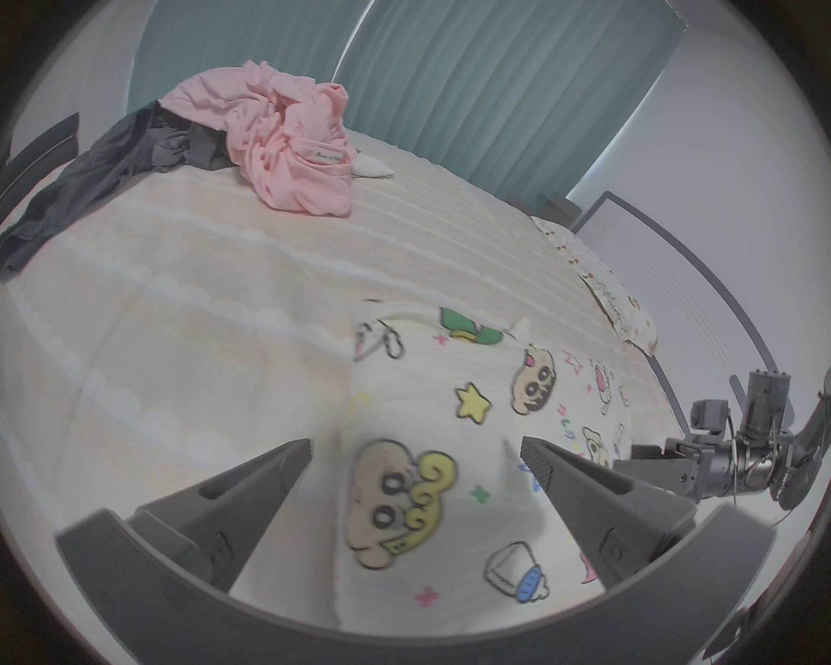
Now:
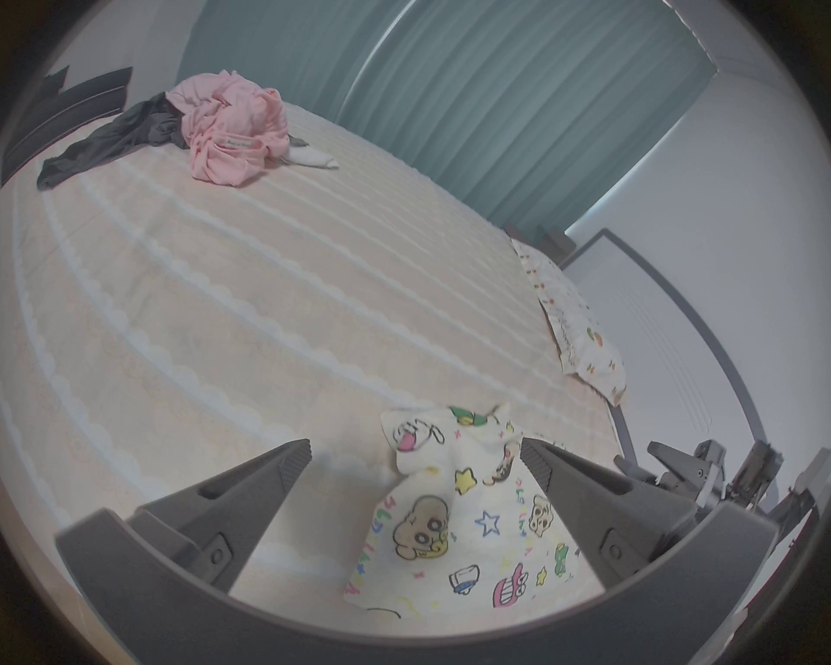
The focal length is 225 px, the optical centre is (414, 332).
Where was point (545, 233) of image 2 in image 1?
[547, 200]
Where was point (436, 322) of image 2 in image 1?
[567, 331]
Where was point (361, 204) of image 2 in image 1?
[448, 218]
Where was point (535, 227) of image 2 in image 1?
[537, 196]
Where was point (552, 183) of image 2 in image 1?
[549, 151]
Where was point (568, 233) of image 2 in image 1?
[569, 197]
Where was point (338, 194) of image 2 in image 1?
[425, 209]
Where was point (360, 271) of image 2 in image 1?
[514, 301]
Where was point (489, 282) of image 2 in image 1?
[554, 273]
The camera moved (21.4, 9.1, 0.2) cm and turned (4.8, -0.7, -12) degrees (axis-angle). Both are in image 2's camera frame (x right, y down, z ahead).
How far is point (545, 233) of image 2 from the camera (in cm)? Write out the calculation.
In image 1: (547, 200)
Lens distortion: too large to triangulate
Depth ≈ 136.6 cm
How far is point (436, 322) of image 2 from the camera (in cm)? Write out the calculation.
In image 1: (567, 331)
Lens distortion: too large to triangulate
Depth ≈ 31.4 cm
